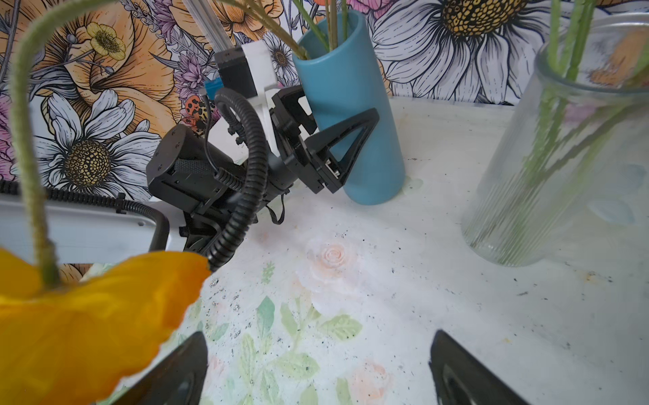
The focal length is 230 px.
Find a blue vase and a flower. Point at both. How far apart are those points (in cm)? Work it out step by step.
Blue vase: at (341, 78), depth ≈ 20.6 cm
Flower: at (86, 165), depth ≈ 52.8 cm
Offset in the image plane ≈ 55.9 cm
Depth offset = 52.8 − 20.6 = 32.2 cm
Total distance = √(offset in the image plane² + depth offset²) = √(55.9² + 32.2²) = 64.5 cm
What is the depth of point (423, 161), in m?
0.36
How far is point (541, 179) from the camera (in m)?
0.17
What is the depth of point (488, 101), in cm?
39.5
